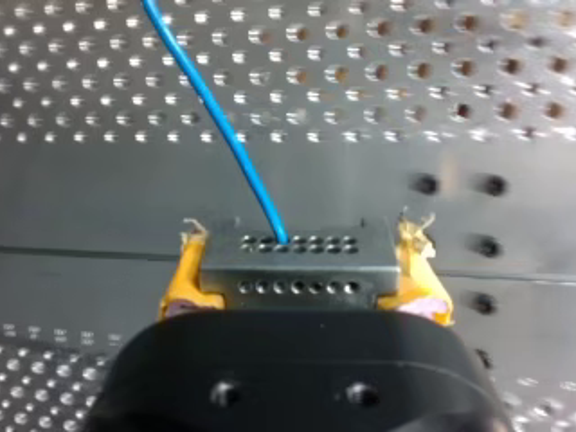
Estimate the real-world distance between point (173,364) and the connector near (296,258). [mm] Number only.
47

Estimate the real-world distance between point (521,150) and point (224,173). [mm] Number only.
152

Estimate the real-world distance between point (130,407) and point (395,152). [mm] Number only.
219

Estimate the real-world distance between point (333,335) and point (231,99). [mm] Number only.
225

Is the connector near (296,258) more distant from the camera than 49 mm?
Yes.

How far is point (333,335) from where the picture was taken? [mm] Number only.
84

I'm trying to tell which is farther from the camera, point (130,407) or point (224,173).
point (224,173)

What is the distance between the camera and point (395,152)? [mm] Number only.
270

